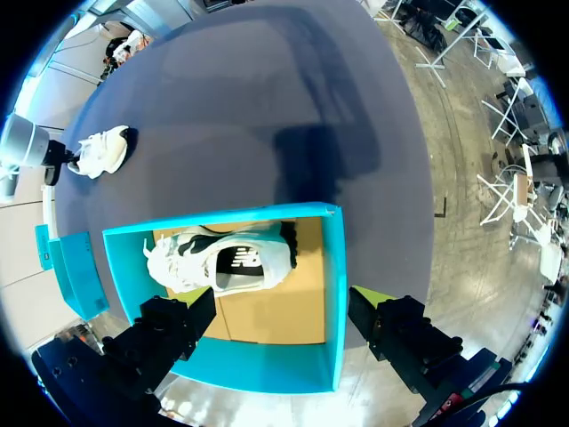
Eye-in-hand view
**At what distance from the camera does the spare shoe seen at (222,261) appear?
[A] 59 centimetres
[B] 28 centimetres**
B

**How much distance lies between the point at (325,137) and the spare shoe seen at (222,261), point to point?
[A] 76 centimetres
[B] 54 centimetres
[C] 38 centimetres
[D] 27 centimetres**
D

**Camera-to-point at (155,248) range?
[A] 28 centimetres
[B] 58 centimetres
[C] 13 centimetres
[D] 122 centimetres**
A

